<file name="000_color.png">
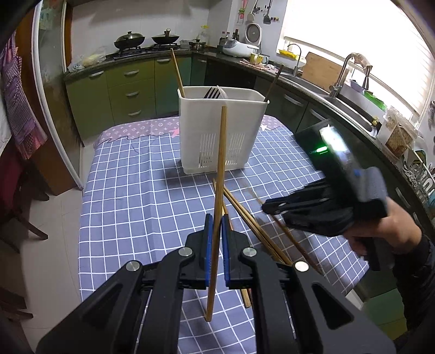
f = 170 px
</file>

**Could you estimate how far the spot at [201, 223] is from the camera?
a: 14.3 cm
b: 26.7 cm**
b

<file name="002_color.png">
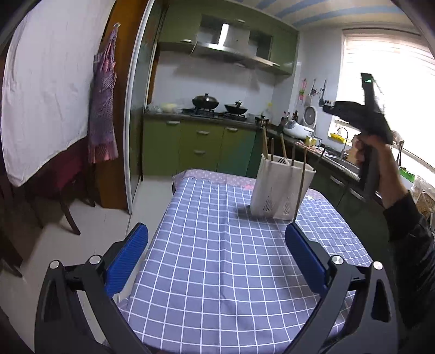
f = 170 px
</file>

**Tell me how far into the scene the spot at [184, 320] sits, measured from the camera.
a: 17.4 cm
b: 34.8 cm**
a

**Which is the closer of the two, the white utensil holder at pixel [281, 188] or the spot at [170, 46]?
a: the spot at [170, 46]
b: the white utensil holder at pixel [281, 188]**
b

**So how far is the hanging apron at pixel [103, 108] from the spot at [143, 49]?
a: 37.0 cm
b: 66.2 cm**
b

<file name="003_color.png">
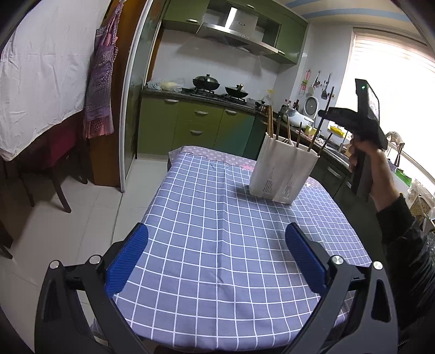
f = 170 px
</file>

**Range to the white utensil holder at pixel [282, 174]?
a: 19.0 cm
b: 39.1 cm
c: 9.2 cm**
b

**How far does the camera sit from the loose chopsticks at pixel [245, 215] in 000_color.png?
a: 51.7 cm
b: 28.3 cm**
b

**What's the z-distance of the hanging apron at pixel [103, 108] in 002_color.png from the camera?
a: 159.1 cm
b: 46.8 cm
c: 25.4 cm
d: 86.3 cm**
d

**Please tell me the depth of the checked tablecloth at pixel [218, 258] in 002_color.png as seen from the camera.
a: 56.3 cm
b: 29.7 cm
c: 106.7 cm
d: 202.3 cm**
b

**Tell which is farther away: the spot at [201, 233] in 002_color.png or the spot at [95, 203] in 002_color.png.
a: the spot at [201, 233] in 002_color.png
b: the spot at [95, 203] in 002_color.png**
b

